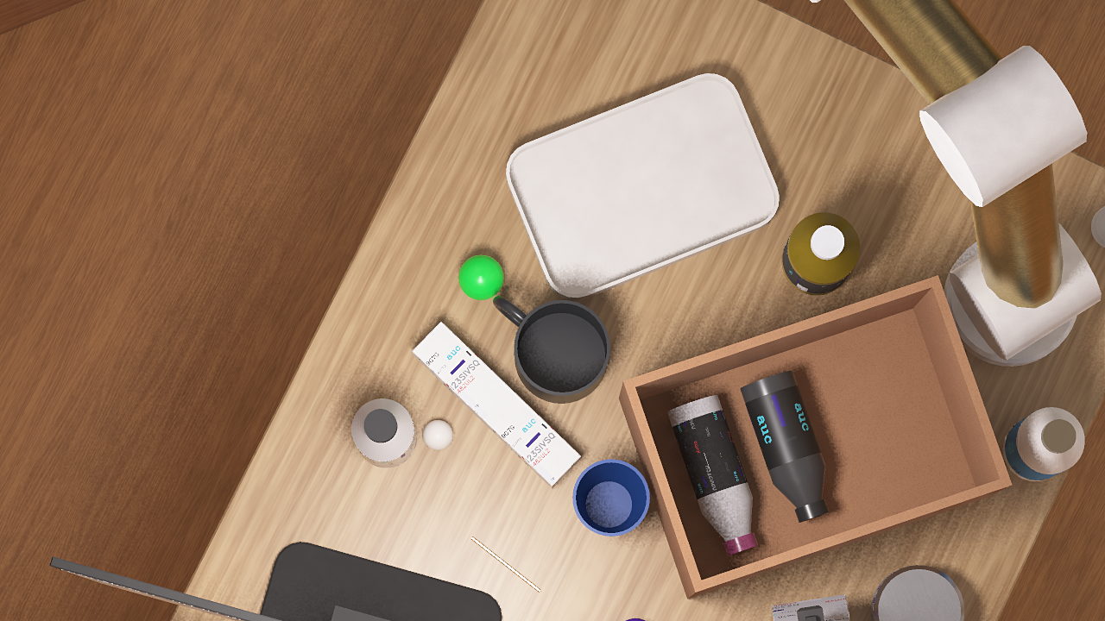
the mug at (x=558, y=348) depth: 3.4 m
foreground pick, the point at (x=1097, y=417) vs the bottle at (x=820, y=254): the bottle at (x=820, y=254)
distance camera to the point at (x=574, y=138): 3.4 m
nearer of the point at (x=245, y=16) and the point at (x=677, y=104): the point at (x=677, y=104)
